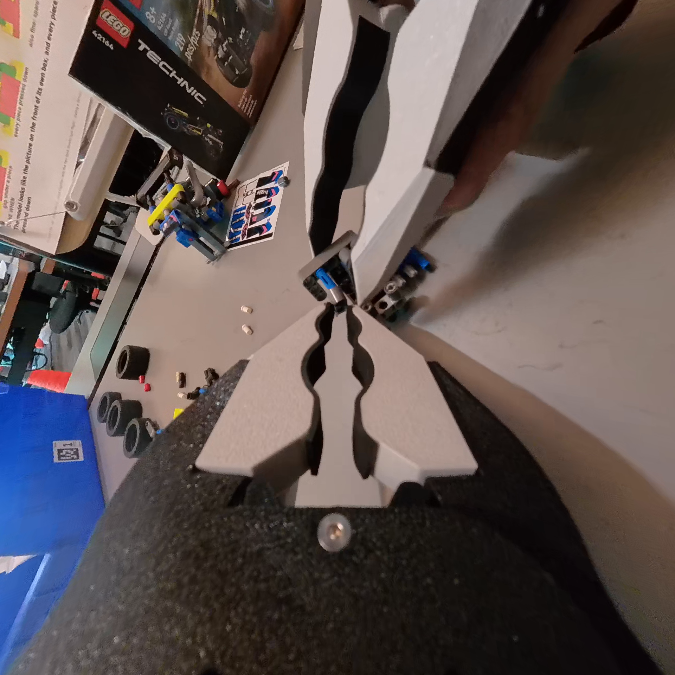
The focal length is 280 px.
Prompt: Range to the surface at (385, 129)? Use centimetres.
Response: About 12.9 centimetres from the camera.

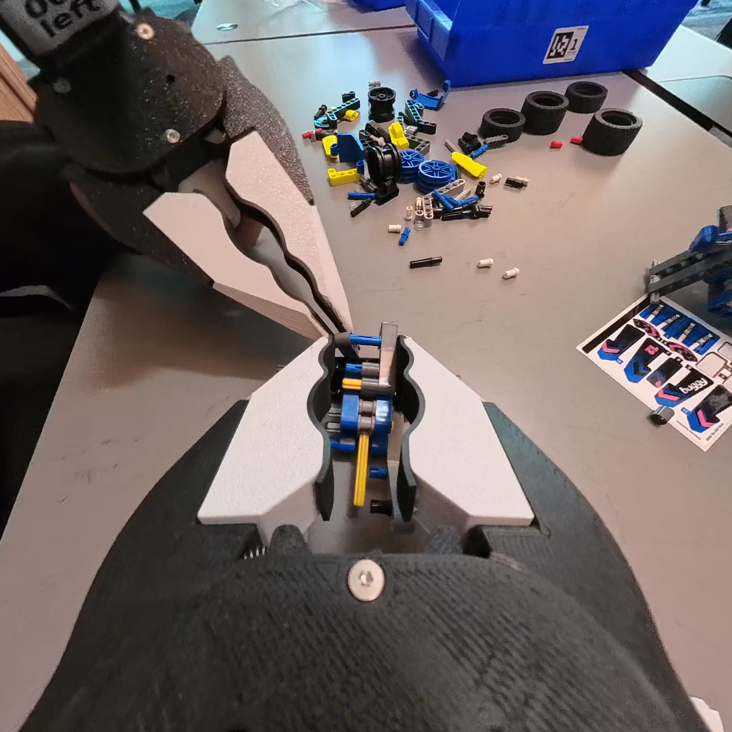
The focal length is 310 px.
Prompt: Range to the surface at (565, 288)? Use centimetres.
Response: About 21.9 centimetres from the camera.

